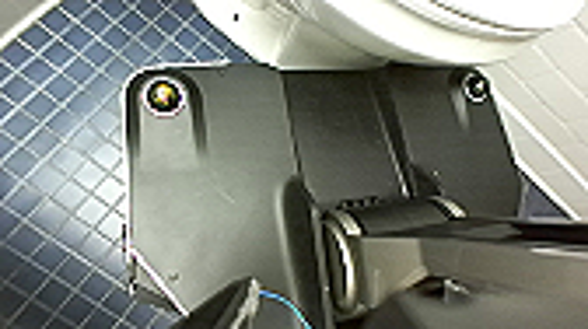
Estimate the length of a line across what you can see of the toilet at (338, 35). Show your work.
Actual size: about 59.1 cm
Opposite edges: (229, 35), (537, 35)
Size in the image = 537 - 229 = 308 px
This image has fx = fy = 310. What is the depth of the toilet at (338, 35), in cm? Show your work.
Depth = focal length * actual size / size in the image = 310 * 59.1 / 308 = 59.5 cm
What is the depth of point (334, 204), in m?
0.475
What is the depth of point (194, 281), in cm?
37.4
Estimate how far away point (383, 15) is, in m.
0.388
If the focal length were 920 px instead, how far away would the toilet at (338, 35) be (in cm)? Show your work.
Depth = focal length * actual size / size in the image = 920 * 59.1 / 308 = 176.5 cm
